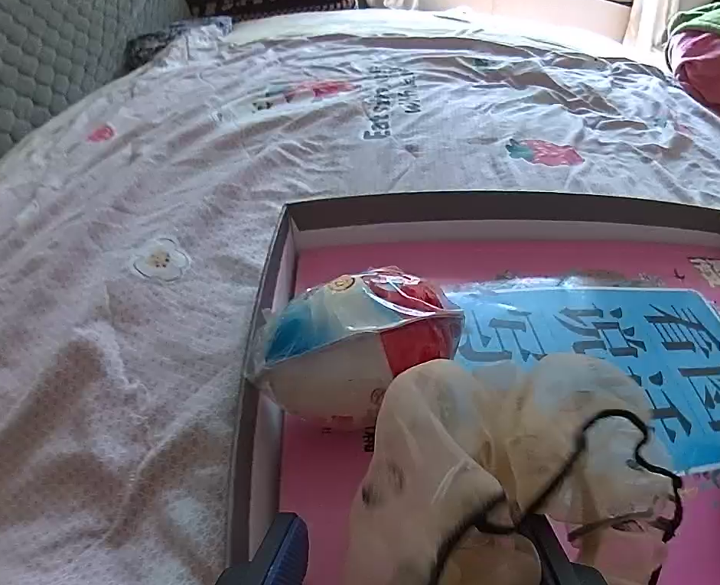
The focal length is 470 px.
Give me the range from the camera to the surface at <434, 209>. No need to be exact.

Close to 26 centimeters.

please estimate depth for the surface at <24, 284>
No need to be exact.

About 25 centimeters.

Depth ordering question: the surface at <158, 128> in front of the surface at <135, 199> relative to the camera?

no

Guess how far the surface at <314, 35> is from the lens. No need to be exact.

Approximately 81 centimeters.

What distance is the surface at <614, 387> from the camera at? No need to be exact.

Roughly 11 centimeters.

How far away does the surface at <188, 481> sit from the point where this was shot? No need to be exact.

Around 16 centimeters.

